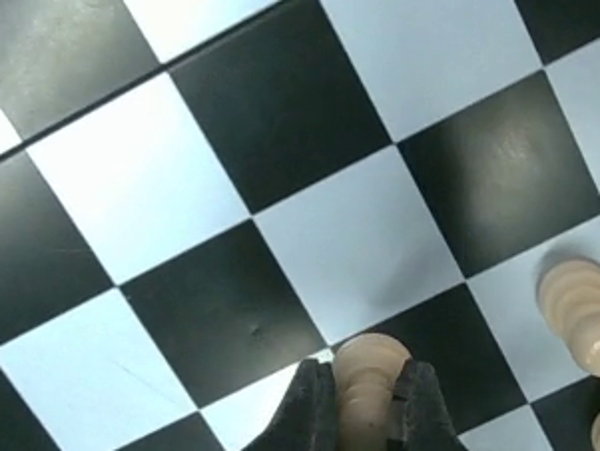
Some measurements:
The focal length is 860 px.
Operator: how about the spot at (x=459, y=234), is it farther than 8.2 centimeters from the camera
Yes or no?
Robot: Yes
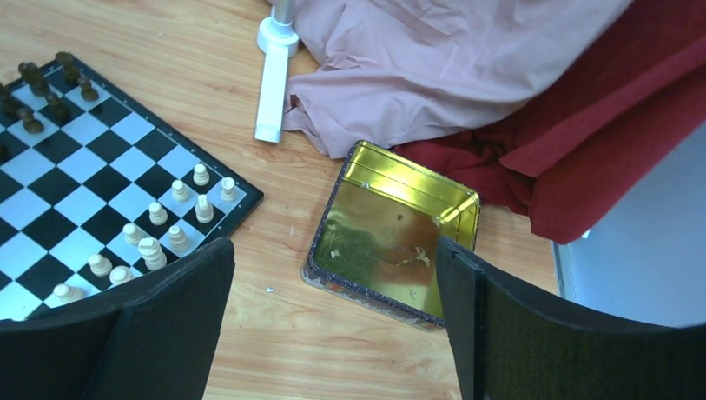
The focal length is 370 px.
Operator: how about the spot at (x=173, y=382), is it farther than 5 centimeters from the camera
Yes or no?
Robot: Yes
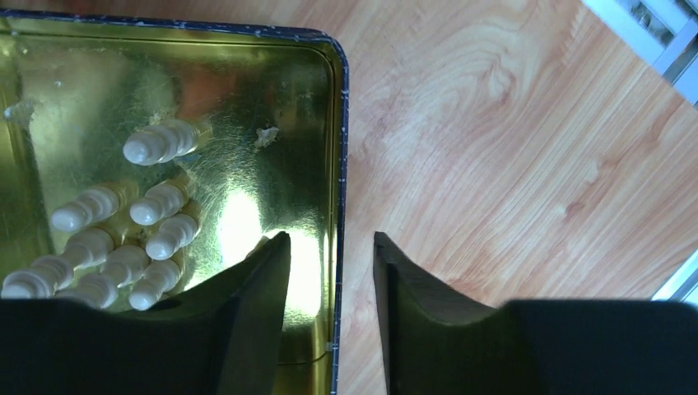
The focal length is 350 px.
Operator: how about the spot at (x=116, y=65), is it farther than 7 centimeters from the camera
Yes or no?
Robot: Yes
